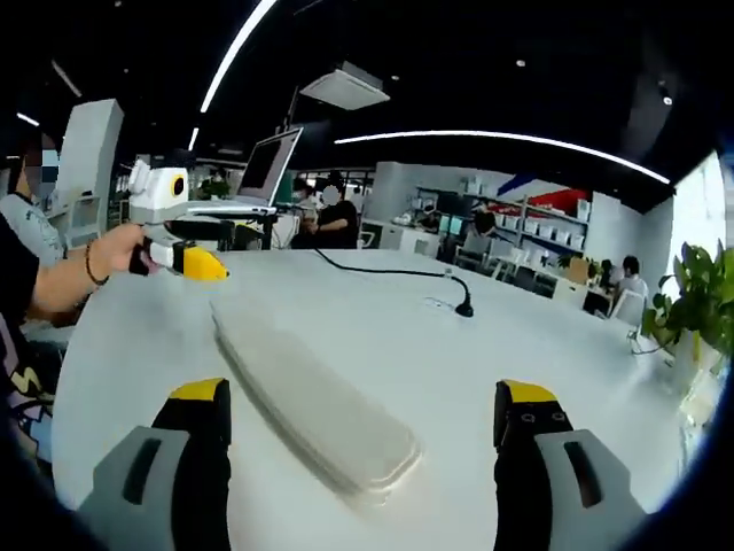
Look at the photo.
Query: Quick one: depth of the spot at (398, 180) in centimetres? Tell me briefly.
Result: 517.7 cm or so.
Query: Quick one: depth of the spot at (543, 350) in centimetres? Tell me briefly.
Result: 31.5 cm or so.
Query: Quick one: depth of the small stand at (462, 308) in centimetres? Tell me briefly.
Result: 43.2 cm or so.
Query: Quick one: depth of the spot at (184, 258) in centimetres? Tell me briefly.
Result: 18.0 cm or so.
